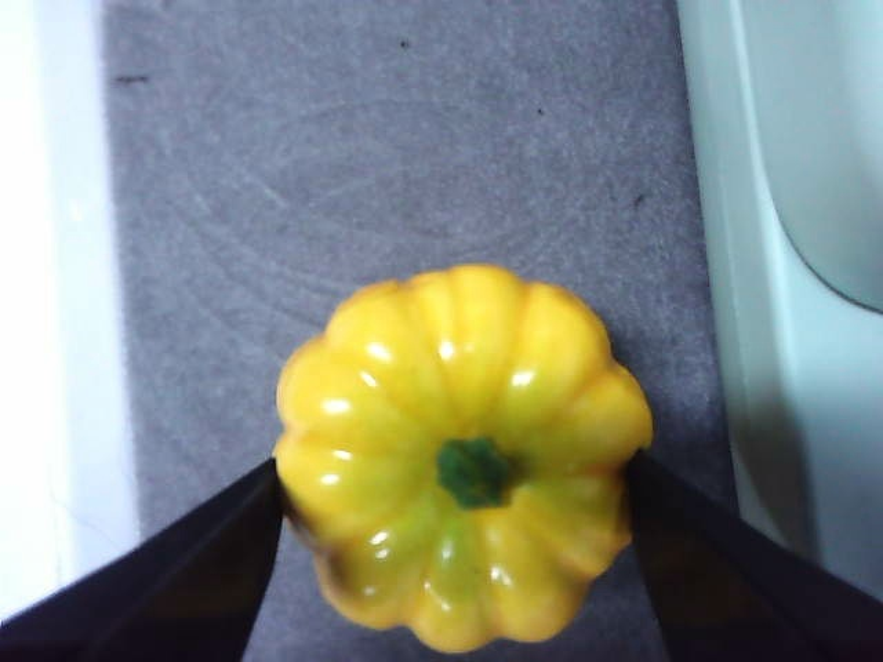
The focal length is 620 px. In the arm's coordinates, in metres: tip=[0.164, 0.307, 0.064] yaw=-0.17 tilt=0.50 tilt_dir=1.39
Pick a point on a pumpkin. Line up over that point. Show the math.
Pumpkin: at (461, 447)
Where the gripper would land: (457, 478)
Error right in the image ~ 0.001 m
Error up in the image ~ 0.007 m
Image right, in the arm's axes = (cos(yaw), sin(yaw)) = (cos(-0.17), sin(-0.17)) = (0.986, -0.169)
Image up, in the arm's axes = (-sin(yaw), cos(yaw)) = (0.169, 0.986)
Move = error right * image right + error up * image up = 0.001 * (0.986, -0.169) + 0.007 * (0.169, 0.986) = (0.002, 0.007) m
Target = tip + move = (0.164, 0.307) + (0.002, 0.007) = (0.166, 0.314) m
Distance to move = sqrt(0.002**2 + 0.007**2) = 0.007 m
Lined up before the move (within 0.02 m)? 0.007 < 0.02, so yes
